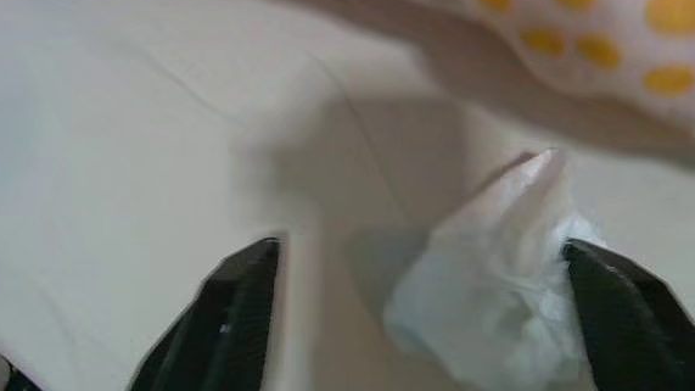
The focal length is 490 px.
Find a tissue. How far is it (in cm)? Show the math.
Pixel: (498, 280)
Edges: (452, 377), (572, 202)
Apparent size = sqrt((572 - 452)^2 + (377 - 202)^2) = 212 px
Actual size: about 4.7 cm
Depth = focal length * actual size / apparent size = 490 * 4.7 / 212 = 10.9 cm
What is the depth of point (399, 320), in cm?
11.2
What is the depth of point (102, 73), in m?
0.14
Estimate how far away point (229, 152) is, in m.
0.13
